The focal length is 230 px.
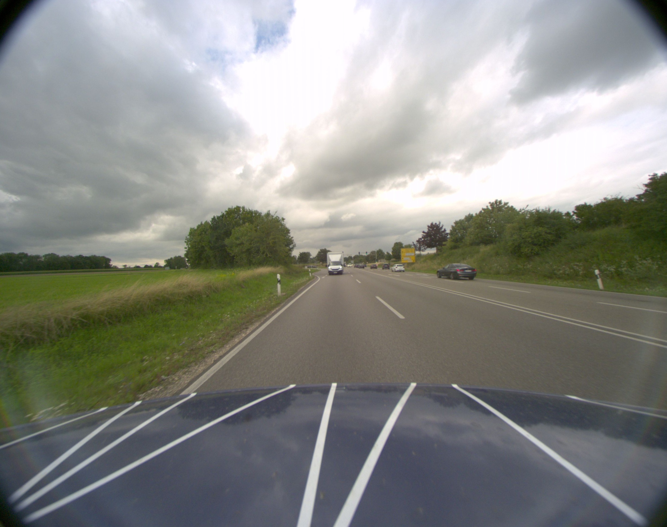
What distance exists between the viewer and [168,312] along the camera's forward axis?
7701 mm

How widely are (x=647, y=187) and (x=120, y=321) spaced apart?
27.1 meters

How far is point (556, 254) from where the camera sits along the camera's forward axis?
65.1 ft

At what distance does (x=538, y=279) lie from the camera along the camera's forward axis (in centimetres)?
1908

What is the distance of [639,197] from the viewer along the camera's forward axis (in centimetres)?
1493

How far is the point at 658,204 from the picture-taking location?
13.6m

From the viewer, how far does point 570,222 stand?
71.6ft

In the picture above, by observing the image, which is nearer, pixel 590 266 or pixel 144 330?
pixel 144 330

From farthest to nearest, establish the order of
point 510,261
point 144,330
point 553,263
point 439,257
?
point 439,257 → point 510,261 → point 553,263 → point 144,330

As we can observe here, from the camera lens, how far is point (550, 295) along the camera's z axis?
36.1 ft

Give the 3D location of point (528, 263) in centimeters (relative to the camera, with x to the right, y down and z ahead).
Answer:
(1793, -23, 2164)

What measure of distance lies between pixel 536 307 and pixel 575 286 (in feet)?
28.3

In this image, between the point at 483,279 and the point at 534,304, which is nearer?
the point at 534,304

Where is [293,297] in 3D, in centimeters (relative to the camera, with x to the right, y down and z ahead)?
(-206, 157, 1182)

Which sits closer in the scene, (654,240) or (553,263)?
(654,240)

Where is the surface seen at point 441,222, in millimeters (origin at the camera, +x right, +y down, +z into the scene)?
(23126, -9376, 50615)

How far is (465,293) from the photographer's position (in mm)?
11826

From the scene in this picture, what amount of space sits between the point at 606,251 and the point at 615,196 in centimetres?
1289

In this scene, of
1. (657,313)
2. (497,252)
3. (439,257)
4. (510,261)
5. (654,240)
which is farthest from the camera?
(439,257)

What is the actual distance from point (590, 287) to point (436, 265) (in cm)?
2804

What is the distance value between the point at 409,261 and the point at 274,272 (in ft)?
157

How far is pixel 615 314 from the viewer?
7.02m

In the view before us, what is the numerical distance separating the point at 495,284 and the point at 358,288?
32.6 feet
